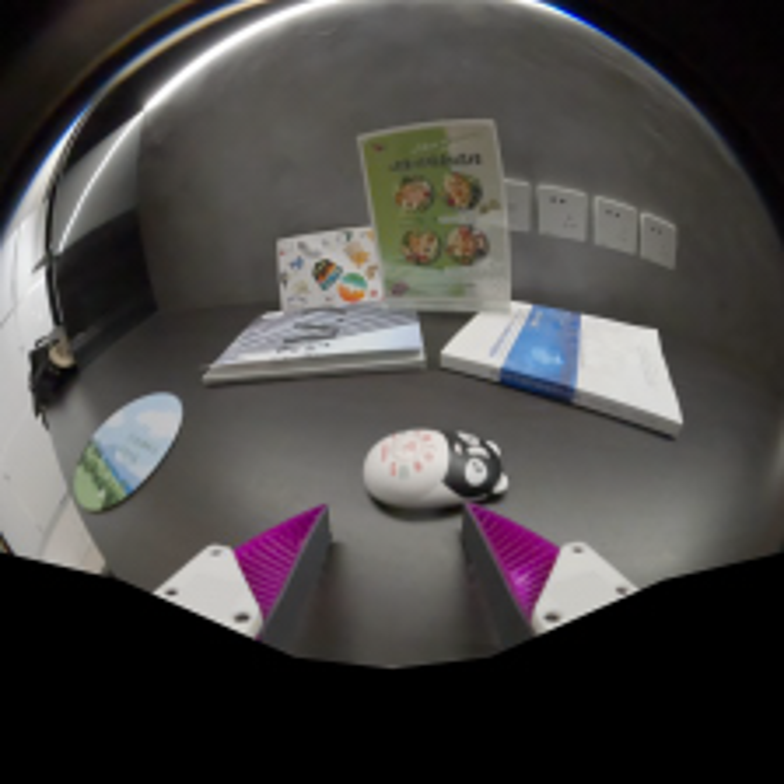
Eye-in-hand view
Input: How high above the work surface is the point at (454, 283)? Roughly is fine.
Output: Around 6 centimeters.
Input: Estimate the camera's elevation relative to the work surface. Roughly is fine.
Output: Around 19 centimeters.
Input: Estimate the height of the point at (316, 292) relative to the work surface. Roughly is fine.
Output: Around 4 centimeters.
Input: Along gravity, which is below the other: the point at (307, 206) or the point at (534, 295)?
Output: The point at (534, 295).
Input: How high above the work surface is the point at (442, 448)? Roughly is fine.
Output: Around 3 centimeters.
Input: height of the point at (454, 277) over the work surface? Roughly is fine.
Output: Around 7 centimeters.
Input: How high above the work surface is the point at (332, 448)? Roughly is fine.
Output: Around 0 centimeters.
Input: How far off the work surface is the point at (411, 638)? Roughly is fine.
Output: Around 0 centimeters.
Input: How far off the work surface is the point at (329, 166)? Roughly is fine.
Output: Around 29 centimeters.
